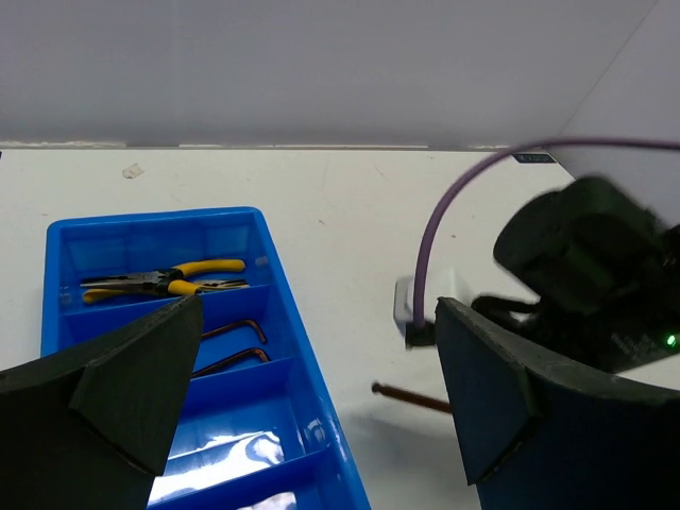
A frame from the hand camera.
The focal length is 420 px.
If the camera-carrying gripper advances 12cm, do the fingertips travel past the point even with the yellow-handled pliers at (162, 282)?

No

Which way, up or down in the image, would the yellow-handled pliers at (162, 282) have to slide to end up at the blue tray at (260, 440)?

Down

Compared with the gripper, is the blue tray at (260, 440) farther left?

Yes

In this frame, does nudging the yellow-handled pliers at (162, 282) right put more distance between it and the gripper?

No

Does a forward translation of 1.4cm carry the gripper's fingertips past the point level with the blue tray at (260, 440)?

No

